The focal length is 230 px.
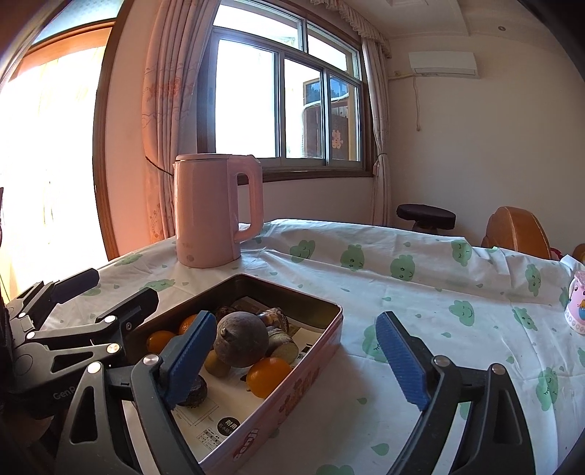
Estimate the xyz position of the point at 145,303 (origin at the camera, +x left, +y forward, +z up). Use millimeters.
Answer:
(99, 122, -34)

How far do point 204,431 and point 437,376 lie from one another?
6.59 inches

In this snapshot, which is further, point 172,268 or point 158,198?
point 158,198

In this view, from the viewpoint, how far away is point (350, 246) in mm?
399

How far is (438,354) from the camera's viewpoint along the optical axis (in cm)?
18.8

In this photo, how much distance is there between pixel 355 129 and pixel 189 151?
1737mm

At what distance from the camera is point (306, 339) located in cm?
22.9

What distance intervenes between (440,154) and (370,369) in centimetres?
247.8

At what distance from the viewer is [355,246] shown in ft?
1.297

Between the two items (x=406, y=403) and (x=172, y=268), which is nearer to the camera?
(x=406, y=403)

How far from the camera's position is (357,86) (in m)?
1.792

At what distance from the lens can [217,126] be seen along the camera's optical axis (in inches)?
42.76

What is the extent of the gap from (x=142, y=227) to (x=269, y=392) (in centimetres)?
102.7

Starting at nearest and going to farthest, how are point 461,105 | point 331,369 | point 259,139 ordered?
point 331,369 → point 259,139 → point 461,105

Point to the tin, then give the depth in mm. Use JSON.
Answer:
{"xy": [292, 391], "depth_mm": 142}

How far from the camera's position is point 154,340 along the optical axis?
6.81 inches

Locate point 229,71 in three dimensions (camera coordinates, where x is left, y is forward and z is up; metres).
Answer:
(0.401, 1.008, 1.108)

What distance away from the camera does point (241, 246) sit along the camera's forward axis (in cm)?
48.7
